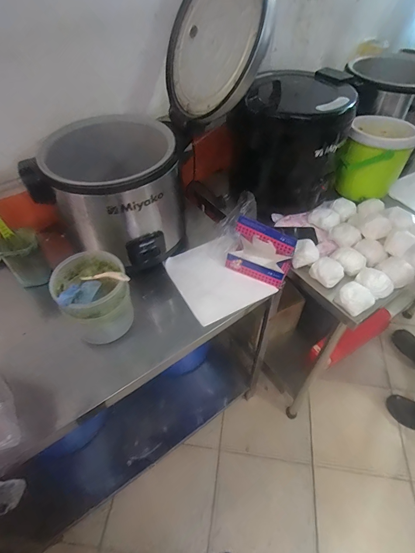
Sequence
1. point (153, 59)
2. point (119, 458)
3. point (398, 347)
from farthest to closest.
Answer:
point (398, 347), point (119, 458), point (153, 59)

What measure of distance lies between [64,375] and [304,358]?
1.082 metres

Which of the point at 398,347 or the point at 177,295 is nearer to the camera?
the point at 177,295

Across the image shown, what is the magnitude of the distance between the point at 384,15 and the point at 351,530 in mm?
2134

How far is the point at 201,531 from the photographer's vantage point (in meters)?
1.248

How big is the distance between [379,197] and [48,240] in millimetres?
1124

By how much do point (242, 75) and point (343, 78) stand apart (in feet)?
1.732

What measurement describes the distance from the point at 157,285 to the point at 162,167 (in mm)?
370

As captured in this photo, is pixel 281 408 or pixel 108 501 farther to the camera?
pixel 281 408

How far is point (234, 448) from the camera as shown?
1441 mm

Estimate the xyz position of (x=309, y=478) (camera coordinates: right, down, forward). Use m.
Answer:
(0.422, 0.834, 1.373)

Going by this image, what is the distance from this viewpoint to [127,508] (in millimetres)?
1250

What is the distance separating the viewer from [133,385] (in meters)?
0.773

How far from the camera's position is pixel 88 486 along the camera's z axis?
1239 mm

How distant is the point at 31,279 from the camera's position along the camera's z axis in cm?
95.1

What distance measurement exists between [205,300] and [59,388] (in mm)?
438

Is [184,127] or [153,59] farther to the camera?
[153,59]

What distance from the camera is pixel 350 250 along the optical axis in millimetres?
980

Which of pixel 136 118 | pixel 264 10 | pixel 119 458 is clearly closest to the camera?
pixel 264 10

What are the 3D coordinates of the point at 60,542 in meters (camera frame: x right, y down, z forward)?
(-0.506, 0.917, 1.148)

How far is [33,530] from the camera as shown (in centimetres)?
114.1

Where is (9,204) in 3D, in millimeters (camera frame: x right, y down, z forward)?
(-567, -206, 955)

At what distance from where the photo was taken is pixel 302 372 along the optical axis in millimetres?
1546
